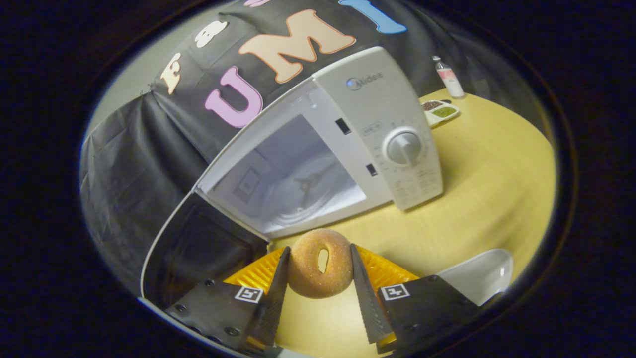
<question>From the camera, how far is pixel x=435, y=174? Reply in plain English.</question>
<answer>The camera is separated from pixel x=435, y=174 by 0.169m.</answer>
<question>From the camera, how far is pixel x=410, y=107? Reply in plain English.</question>
<answer>The camera is separated from pixel x=410, y=107 by 0.120m.</answer>
<question>From the camera, how far is pixel x=304, y=85? Reply in plain English.</question>
<answer>The camera is separated from pixel x=304, y=85 by 0.143m.</answer>
<question>From the camera, how far is pixel x=341, y=176? Reply in plain English.</question>
<answer>The camera is separated from pixel x=341, y=176 by 0.328m.</answer>
